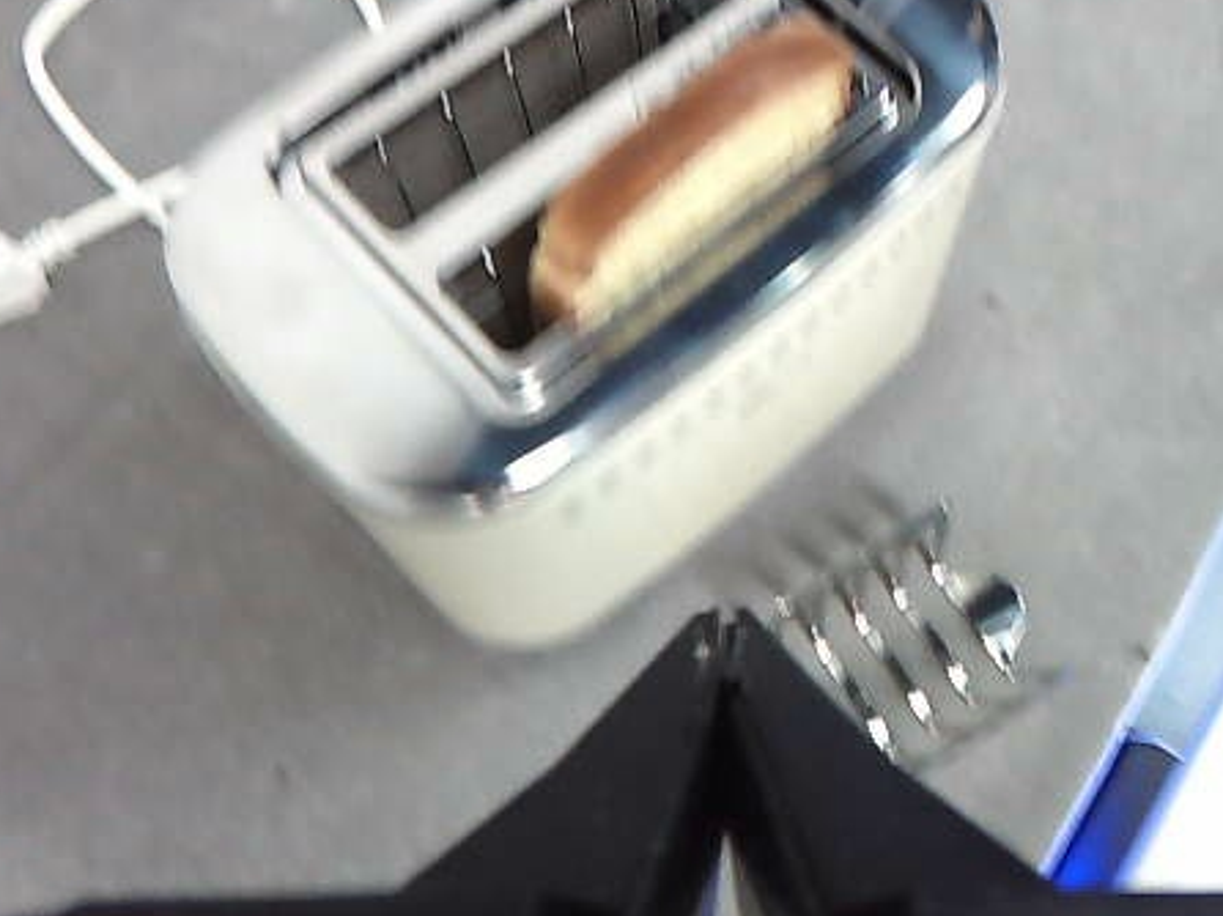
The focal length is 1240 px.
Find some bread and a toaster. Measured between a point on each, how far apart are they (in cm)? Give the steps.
Bread: at (752, 116), depth ≈ 33.7 cm
Toaster: at (533, 467), depth ≈ 32.7 cm
Gap across the image ≈ 11.1 cm
Depth gap = 33.7 − 32.7 = 1.0 cm
Distance = √(gap across the image² + depth gap²) = √(11.1² + 1.0²) = 11.1 cm
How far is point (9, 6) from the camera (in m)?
0.610
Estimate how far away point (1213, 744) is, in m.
0.478
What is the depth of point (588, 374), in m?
0.336
